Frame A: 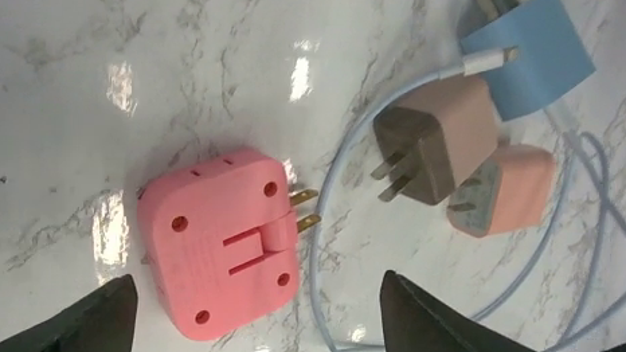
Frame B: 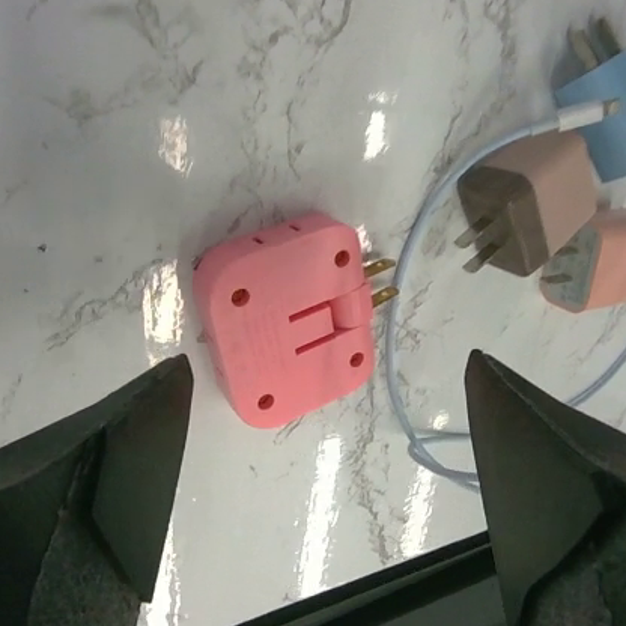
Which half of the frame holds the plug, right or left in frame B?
right
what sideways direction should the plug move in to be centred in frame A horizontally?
left
